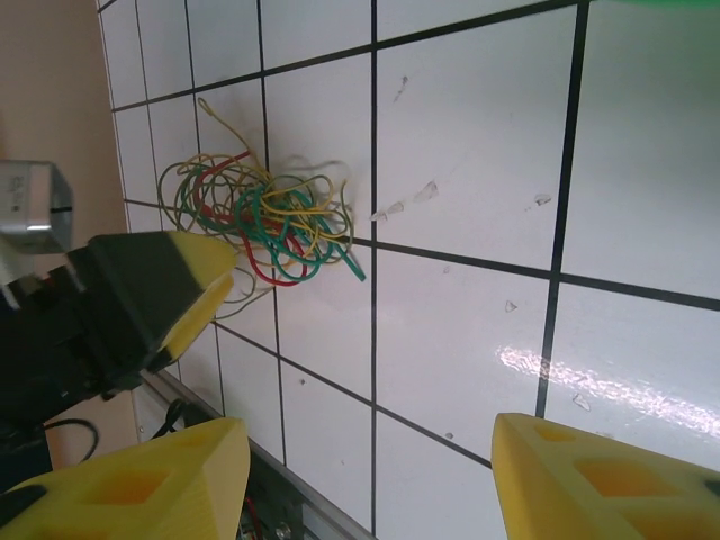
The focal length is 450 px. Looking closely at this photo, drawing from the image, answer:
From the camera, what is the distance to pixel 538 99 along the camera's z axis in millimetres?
169

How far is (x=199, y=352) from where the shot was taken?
0.447m

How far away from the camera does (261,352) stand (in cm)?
35.7

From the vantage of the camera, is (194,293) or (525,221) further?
(194,293)

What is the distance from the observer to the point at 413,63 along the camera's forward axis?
20.6cm

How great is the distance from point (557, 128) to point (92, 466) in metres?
0.174

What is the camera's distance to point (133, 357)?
20.3 cm

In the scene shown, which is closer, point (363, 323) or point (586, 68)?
point (586, 68)

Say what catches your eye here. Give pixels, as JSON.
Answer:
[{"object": "cables", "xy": [264, 214]}]

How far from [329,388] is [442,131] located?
0.183m

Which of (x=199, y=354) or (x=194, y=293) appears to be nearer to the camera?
(x=194, y=293)

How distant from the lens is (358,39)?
0.744ft

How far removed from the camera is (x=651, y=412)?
0.528ft

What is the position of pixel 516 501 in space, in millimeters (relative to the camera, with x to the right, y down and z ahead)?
(28, 40, 79)

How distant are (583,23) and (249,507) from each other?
0.431m

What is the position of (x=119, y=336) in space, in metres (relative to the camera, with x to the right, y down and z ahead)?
(-0.111, 0.029, 0.204)

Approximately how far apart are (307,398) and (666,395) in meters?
0.226

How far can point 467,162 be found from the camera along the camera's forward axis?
19.5 centimetres
